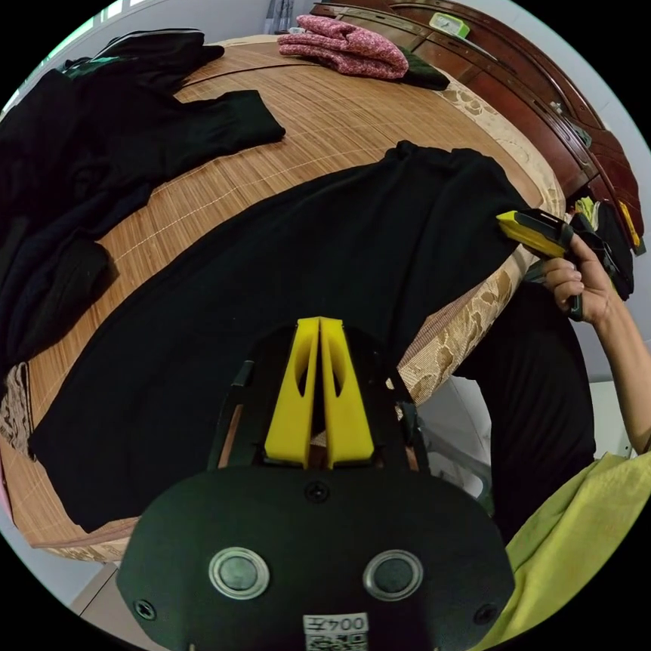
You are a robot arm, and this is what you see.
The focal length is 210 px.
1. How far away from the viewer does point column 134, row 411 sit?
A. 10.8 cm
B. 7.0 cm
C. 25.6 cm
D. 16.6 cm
D
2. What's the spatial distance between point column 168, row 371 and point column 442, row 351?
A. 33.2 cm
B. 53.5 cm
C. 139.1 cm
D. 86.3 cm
A
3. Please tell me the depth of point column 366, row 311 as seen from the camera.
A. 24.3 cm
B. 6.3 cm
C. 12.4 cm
A
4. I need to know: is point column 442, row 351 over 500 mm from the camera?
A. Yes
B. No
B
